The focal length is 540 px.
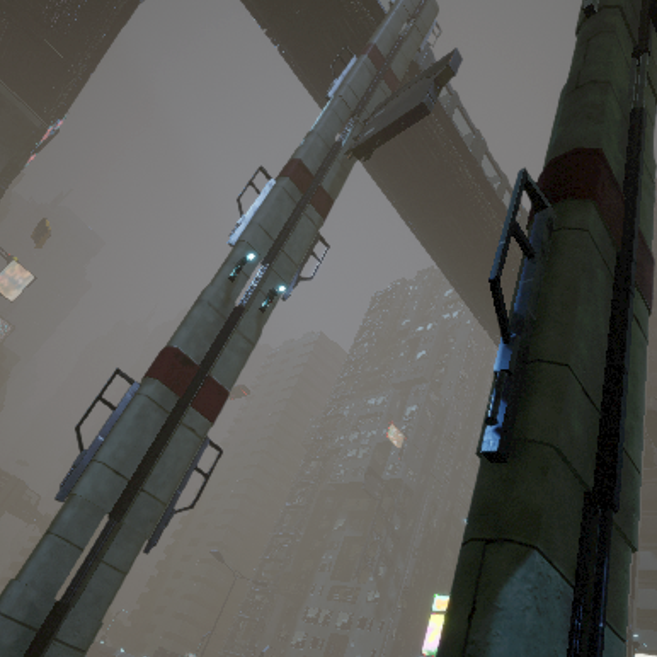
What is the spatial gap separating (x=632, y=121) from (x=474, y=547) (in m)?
7.61

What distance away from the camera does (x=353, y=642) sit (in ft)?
178

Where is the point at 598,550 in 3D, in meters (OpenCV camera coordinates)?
(2.34, 1.95, 4.60)

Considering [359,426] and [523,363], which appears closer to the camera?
[523,363]

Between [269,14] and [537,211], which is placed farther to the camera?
[269,14]

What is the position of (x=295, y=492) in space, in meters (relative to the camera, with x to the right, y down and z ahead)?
(-4.91, 24.29, 76.49)

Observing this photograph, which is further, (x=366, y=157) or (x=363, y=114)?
(x=363, y=114)

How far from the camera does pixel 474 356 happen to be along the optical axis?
261ft

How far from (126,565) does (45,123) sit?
4016 cm

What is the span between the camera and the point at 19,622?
9895 mm

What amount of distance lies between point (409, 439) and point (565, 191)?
206 feet

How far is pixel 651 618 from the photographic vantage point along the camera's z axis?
3849cm

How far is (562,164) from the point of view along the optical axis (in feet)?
24.4

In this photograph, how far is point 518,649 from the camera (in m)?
3.55

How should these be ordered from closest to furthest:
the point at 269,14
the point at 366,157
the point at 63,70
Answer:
the point at 366,157, the point at 269,14, the point at 63,70

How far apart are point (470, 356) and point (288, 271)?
6465 cm

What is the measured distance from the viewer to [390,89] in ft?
84.4

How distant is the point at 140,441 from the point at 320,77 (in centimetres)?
2524

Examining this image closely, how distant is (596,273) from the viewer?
20.7 ft

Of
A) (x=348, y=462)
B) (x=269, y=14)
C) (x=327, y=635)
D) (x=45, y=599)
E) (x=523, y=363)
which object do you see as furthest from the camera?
(x=348, y=462)

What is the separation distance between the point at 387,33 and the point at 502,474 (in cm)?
2638

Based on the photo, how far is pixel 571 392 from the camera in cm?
504

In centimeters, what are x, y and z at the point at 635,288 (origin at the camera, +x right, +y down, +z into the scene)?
(391, -44, 729)
